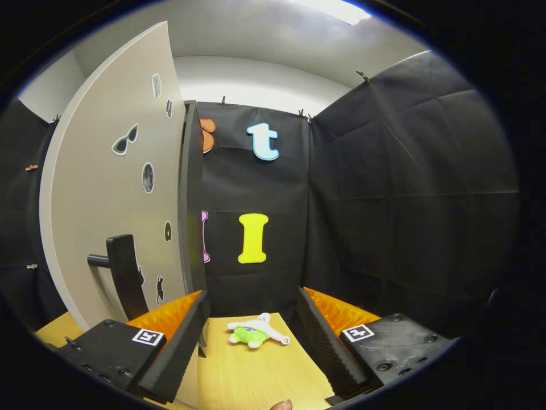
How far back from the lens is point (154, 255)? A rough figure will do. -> 0.21 m
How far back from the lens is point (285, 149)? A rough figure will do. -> 1.06 m
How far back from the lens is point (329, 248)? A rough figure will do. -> 0.94 m
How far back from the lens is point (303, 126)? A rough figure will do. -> 1.12 m
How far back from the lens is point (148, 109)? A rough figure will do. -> 0.16 m
